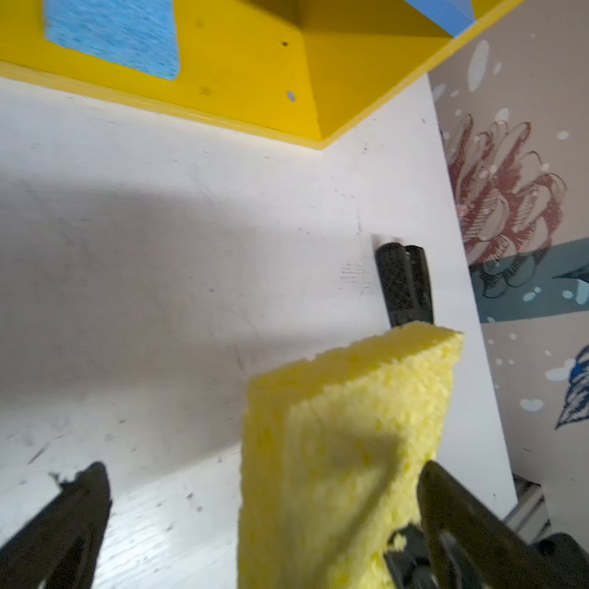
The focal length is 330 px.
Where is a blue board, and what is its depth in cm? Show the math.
Pixel: (124, 31)
Edge pixels: (47, 40), (176, 40)
Apparent size = 176 - 47 = 129 px
Physical size ≈ 7.6 cm
Distance = focal length × physical size / apparent size = 330 × 7.6 / 129 = 19.4 cm
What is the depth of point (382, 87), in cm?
25.7
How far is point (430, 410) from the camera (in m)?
0.113
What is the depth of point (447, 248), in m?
0.437
